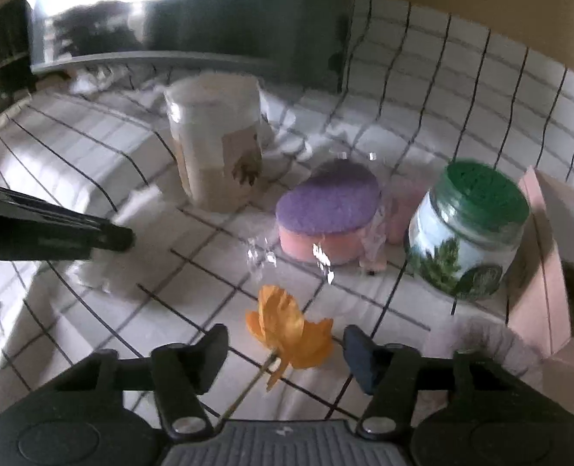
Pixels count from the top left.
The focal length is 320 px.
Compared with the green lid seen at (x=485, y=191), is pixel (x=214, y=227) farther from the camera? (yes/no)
yes
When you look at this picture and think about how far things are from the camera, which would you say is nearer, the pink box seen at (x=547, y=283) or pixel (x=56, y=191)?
pink box seen at (x=547, y=283)
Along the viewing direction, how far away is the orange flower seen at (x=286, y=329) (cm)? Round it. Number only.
15
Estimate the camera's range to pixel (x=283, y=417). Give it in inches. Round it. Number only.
6
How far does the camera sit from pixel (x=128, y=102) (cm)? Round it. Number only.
40
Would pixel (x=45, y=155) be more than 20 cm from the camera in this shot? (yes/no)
yes
